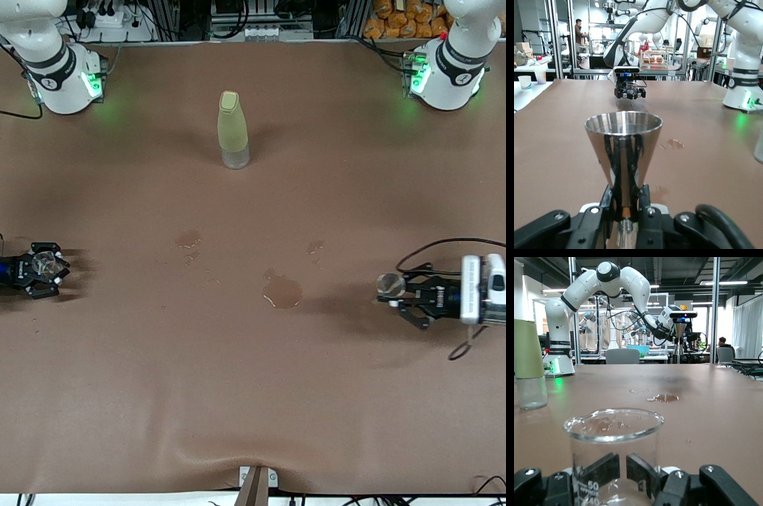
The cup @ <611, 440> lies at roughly 9.1 centimeters from the camera.
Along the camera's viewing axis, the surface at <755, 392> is 69.5 centimeters out.
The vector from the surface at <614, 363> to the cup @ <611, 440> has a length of 254.7 centimeters.
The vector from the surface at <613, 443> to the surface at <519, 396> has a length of 53.1 centimeters.
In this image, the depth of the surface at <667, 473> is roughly 12.9 centimeters.
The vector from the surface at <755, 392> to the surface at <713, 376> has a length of 36.2 centimeters.
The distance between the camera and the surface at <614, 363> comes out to 260.6 centimeters.
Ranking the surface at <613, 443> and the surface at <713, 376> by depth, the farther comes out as the surface at <713, 376>.
